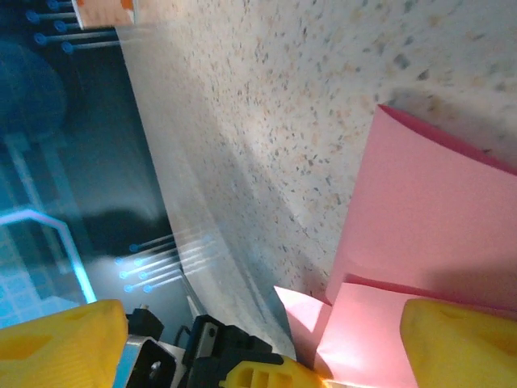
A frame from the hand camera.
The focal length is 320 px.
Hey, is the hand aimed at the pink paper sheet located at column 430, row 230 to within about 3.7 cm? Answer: no
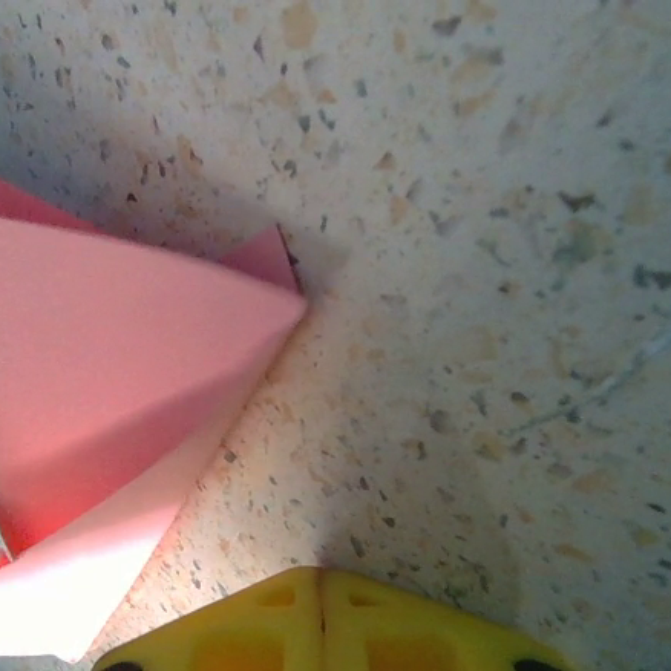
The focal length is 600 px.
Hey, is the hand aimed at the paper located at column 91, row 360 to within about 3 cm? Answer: no
